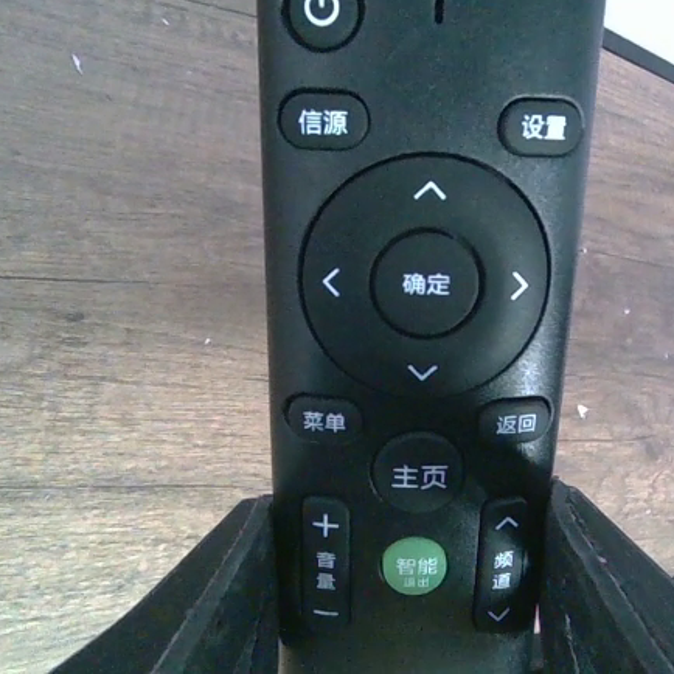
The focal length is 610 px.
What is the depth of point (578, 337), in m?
0.39
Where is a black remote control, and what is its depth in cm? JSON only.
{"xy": [430, 53], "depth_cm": 7.0}
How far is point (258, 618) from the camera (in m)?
0.08
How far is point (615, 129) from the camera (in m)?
0.45
